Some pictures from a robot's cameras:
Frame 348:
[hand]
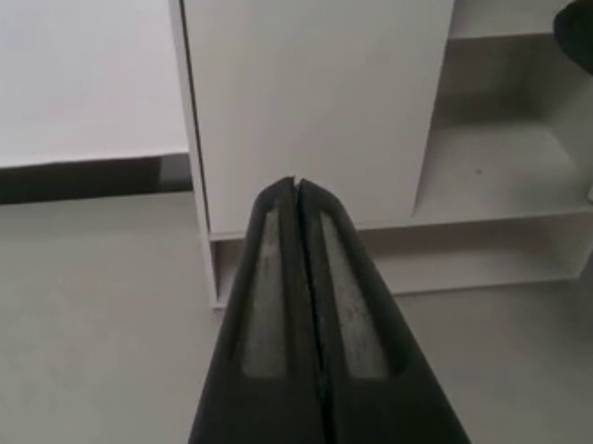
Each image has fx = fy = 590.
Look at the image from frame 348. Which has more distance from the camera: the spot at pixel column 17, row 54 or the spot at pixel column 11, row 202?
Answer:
the spot at pixel column 11, row 202
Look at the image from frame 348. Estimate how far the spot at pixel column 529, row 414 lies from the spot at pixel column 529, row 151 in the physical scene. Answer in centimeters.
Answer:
about 26.0 centimetres
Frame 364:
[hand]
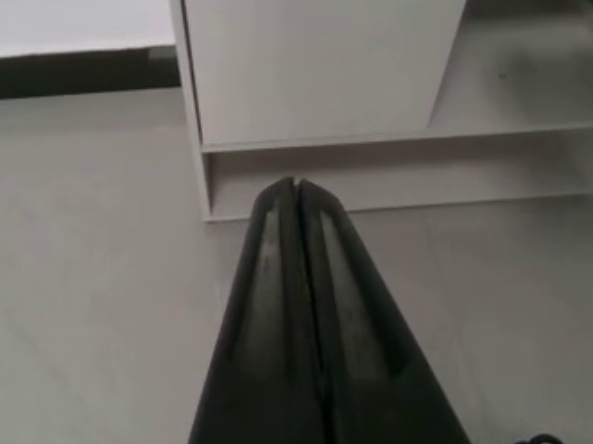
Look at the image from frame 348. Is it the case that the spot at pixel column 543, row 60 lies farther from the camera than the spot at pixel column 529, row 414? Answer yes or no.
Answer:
yes
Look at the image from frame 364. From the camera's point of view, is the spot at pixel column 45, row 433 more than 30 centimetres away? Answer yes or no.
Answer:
yes
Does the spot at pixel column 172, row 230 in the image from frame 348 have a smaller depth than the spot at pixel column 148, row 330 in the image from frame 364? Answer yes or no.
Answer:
no
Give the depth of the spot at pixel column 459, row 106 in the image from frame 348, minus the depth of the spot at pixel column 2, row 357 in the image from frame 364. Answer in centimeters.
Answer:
19.5 centimetres
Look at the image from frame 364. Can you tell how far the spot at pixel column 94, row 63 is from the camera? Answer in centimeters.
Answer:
about 62.6 centimetres
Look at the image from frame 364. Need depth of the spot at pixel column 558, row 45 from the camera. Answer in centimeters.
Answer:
about 55.7 centimetres
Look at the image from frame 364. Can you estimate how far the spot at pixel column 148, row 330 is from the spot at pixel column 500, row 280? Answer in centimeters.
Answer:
about 32.8 centimetres
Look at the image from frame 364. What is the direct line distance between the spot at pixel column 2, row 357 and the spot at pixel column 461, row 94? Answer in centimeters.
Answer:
about 45.8 centimetres
